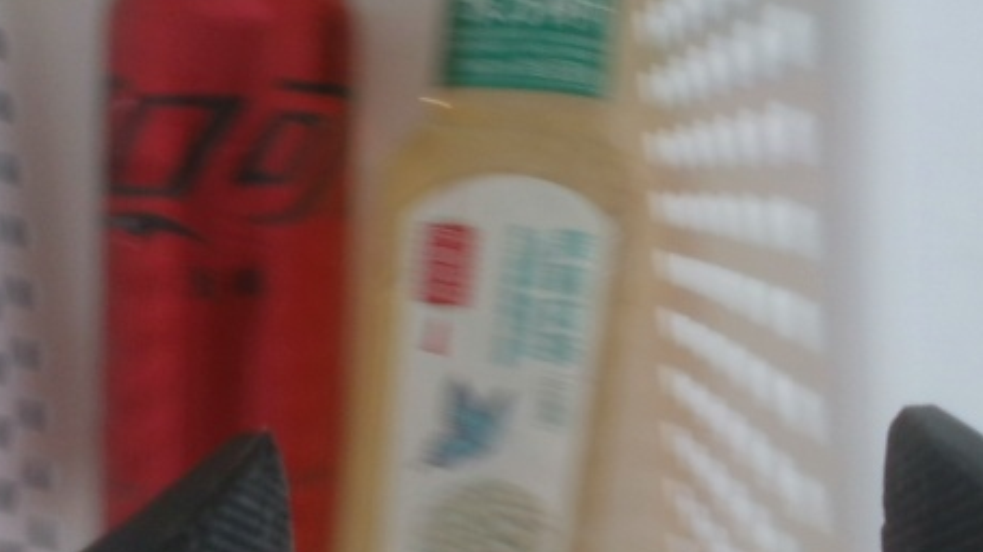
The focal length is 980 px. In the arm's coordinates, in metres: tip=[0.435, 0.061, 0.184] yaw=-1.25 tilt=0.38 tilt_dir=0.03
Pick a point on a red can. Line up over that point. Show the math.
Red can: pixel (230, 59)
Where the gripper would land: (538, 396)
Offset right in the image: about -0.061 m
Offset up in the image: about 0.072 m
Image right, in the arm's axes = (cos(yaw), sin(yaw)) = (cos(-1.25), sin(-1.25)) = (0.315, -0.949)
Image up, in the arm's axes = (-sin(yaw), cos(yaw)) = (0.949, 0.315)
Move = offset right * image right + offset up * image up = -0.061 * (0.315, -0.949) + 0.072 * (0.949, 0.315) = (0.049, 0.081) m
Goal = tip + move = (0.435, 0.061) + (0.049, 0.081) = (0.484, 0.142) m
Length of the move = sqrt(0.049^2 + 0.081^2) = 0.095 m
Lined up to begin with (within 0.02 m)? 0.095 >= 0.02, so no
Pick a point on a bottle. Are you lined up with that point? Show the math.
Bottle: pixel (501, 254)
Where the gripper would land: (538, 396)
Offset right in the image: about -0.006 m
Offset up in the image: about 0.029 m
Image right, in the arm's axes = (cos(yaw), sin(yaw)) = (cos(-1.25), sin(-1.25)) = (0.315, -0.949)
Image up, in the arm's axes = (-sin(yaw), cos(yaw)) = (0.949, 0.315)
Move = offset right * image right + offset up * image up = -0.006 * (0.315, -0.949) + 0.029 * (0.949, 0.315) = (0.026, 0.015) m
Goal = tip + move = (0.435, 0.061) + (0.026, 0.015) = (0.461, 0.076) m
Length of the move = sqrt(0.026^2 + 0.015^2) = 0.030 m
Lined up (within 0.02 m)? 0.030 >= 0.02, so no
